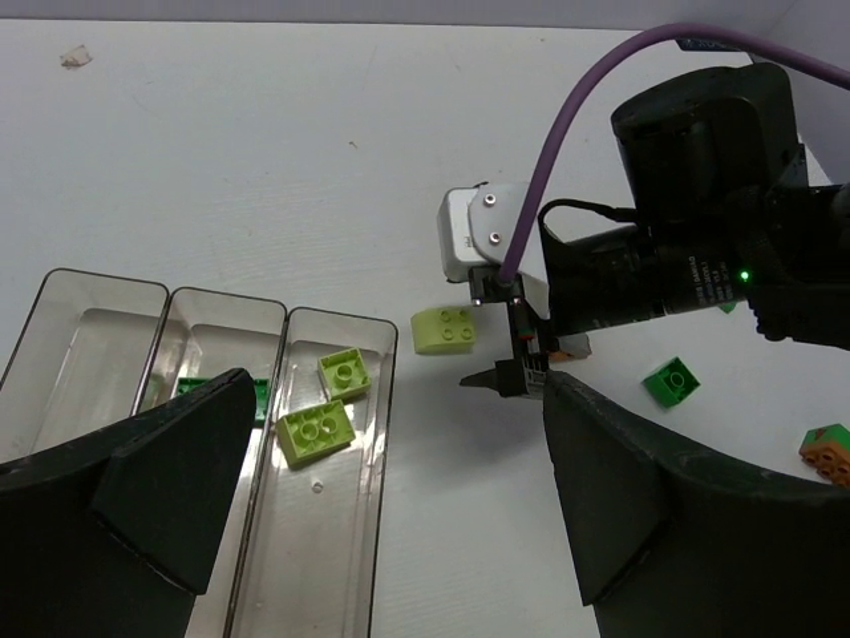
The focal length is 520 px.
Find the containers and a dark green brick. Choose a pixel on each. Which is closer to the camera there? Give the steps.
Containers: at (339, 320), depth ≈ 38.1 cm
Dark green brick: at (671, 383), depth ≈ 45.2 cm
Comparison: 38.1 < 45.2
Closer to the camera: containers
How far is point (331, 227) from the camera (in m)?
0.47
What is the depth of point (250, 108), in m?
0.50
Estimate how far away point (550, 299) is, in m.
0.30
